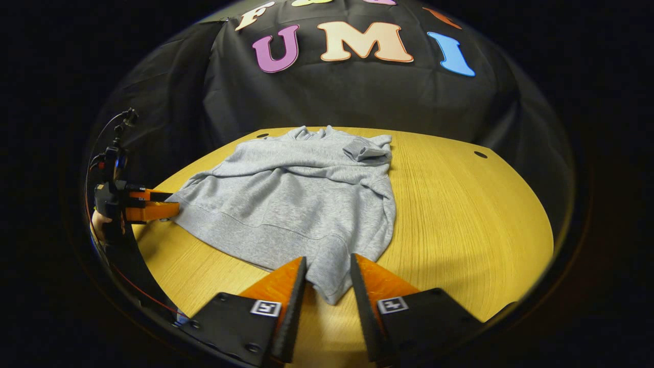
<question>Quick one: depth of the spot at (344,235), in centimeters? Digits only.</question>
<answer>16.4</answer>
<question>how far away is the spot at (297,294) from the camera in this shot
In centimeters, please. Digits only.</question>
<answer>8.1</answer>
<question>Who's closer to the camera, the spot at (333,200) or the spot at (337,93)?</question>
<answer>spot at (333,200)</answer>
<question>Estimate depth: the spot at (353,109). In centimeters, please. Digits only.</question>
<answer>60.9</answer>
<question>Could you check if the spot at (235,116) is closer to the camera than 44 centimeters? Write 1 for yes and 0 for no.</question>
<answer>0</answer>
